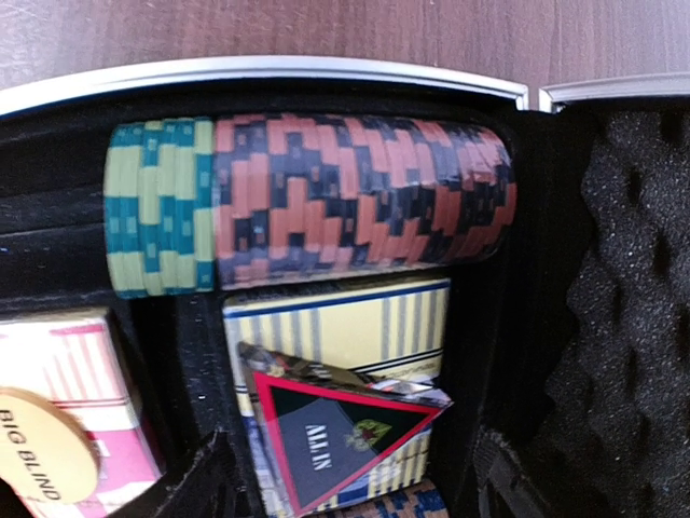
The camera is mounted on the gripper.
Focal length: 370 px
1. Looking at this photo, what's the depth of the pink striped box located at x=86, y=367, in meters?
about 0.08 meters
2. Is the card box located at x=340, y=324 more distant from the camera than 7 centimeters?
yes
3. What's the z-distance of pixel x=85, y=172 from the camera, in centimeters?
about 8 centimeters
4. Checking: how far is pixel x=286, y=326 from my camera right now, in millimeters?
about 92 millimeters
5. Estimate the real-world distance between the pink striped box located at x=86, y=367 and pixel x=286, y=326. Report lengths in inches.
about 2 inches
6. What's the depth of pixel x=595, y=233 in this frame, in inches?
about 4 inches
